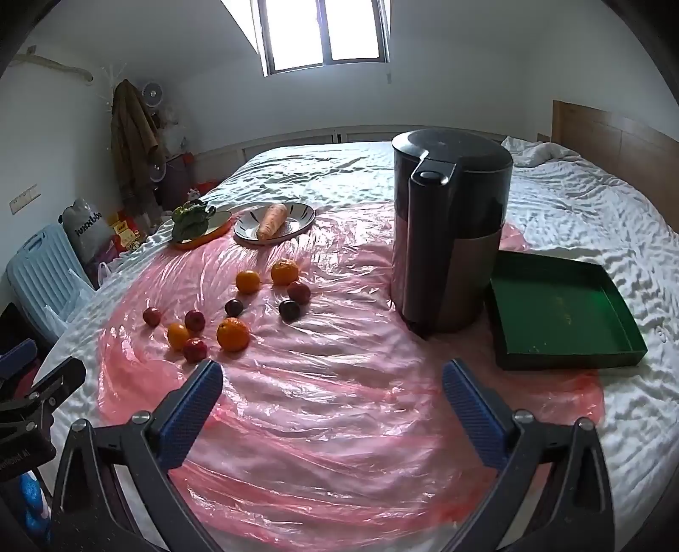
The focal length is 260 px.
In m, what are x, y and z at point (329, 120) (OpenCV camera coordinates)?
(-0.024, -1.261, 1.725)

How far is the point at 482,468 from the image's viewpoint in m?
0.154

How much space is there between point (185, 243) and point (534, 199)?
99.0 centimetres

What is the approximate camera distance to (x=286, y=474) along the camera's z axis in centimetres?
17.5

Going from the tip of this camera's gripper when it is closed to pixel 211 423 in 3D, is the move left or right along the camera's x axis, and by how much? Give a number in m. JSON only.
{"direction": "left", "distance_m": 0.123}

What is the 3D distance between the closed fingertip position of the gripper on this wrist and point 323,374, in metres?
0.152

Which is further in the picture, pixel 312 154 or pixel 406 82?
pixel 406 82

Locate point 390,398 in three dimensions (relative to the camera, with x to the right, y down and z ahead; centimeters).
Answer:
(5.8, 11.4, 23.8)

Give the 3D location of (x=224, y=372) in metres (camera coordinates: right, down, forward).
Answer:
(-0.128, 0.104, 0.278)

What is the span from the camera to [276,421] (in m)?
0.221

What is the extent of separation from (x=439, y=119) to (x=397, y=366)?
200.7cm

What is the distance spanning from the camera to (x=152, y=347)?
1.049ft

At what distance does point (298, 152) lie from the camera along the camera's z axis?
4.086ft

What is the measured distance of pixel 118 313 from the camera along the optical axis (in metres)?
0.380

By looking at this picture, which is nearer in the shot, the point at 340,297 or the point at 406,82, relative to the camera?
the point at 340,297

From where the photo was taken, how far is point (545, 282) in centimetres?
34.8

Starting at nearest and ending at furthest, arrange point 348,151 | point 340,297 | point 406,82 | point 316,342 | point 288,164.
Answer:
point 316,342 → point 340,297 → point 288,164 → point 348,151 → point 406,82

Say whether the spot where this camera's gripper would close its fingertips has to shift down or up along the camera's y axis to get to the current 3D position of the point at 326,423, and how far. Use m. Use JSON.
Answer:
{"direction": "down", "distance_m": 0.092}

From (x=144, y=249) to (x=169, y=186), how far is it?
1549mm

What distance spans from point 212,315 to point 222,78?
2.187 metres

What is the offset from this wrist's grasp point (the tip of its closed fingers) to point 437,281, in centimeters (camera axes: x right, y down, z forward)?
(9.0, -3.9, 8.5)

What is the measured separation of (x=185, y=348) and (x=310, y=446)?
21.5cm

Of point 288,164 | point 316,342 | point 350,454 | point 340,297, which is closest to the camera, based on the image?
point 350,454

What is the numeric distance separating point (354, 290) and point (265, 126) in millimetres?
1985

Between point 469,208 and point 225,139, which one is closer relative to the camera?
point 469,208

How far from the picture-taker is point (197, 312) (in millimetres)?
355

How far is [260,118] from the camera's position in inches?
68.48
